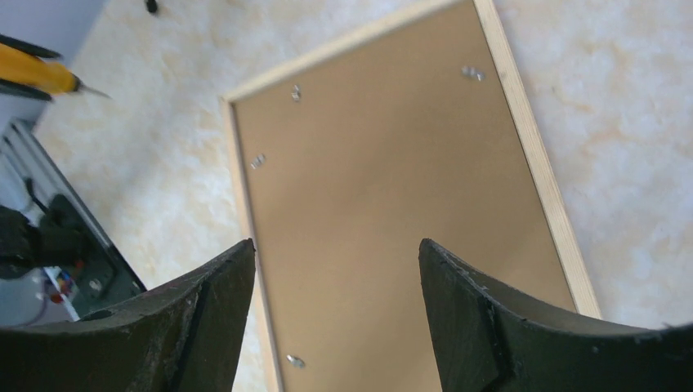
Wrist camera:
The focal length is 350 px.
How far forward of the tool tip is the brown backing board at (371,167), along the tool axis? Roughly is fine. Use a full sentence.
Moving straight along its axis, the tool tip reaches the level of the brown backing board at (371,167) after 19 centimetres.
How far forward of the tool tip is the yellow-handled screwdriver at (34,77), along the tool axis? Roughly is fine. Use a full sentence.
Moving straight along its axis, the tool tip reaches the level of the yellow-handled screwdriver at (34,77) after 8 centimetres.
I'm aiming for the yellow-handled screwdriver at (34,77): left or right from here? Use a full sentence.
With the gripper as reference, the yellow-handled screwdriver at (34,77) sits to the left.
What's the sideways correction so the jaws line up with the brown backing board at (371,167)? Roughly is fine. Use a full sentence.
The left-right offset of the brown backing board at (371,167) with respect to the end effector is 3 centimetres to the right.
